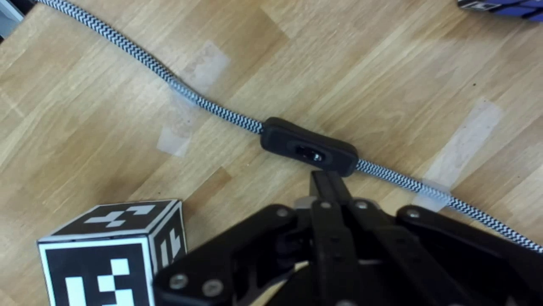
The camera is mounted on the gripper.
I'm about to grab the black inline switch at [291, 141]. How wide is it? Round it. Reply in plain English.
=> Edge to edge, the black inline switch at [291, 141] spans 2 cm.
